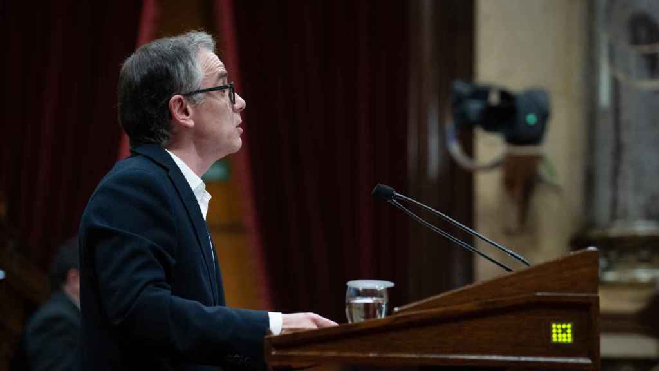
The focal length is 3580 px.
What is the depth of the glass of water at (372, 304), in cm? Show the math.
Opposite edges: (346, 285), (394, 285)
True span across the line of sight ≈ 9.6 cm
Span in the image = 394 - 346 = 48 px
Depth = focal length * true span / span in the image = 3580 * 9.6 / 48 = 716.0 cm
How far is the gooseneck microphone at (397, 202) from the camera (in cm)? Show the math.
Opposite edges: (377, 185), (528, 266)
True span across the line of sight ≈ 34.5 cm
Span in the image = sqrt((528 - 377)^2 + (266 - 185)^2) = 171 px
Depth = focal length * true span / span in the image = 3580 * 34.5 / 171 = 722.3 cm
